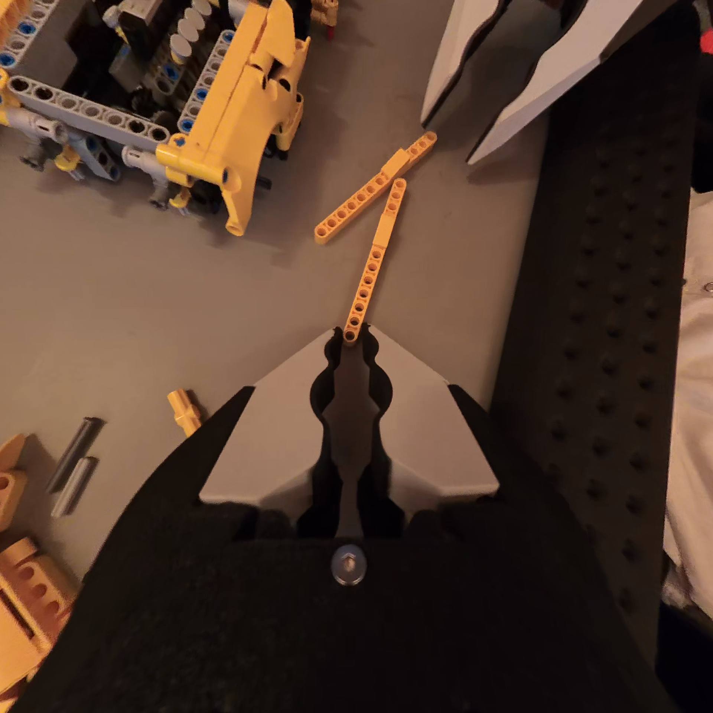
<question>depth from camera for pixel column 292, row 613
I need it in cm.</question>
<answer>Around 4.4 cm</answer>
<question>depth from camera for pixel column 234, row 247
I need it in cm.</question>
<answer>Around 15.7 cm</answer>
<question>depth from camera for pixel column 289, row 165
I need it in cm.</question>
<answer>Around 17.1 cm</answer>
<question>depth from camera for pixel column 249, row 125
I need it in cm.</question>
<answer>Around 12.0 cm</answer>
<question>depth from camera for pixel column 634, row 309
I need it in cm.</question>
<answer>Around 17.0 cm</answer>
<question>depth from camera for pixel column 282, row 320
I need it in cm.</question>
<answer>Around 15.4 cm</answer>
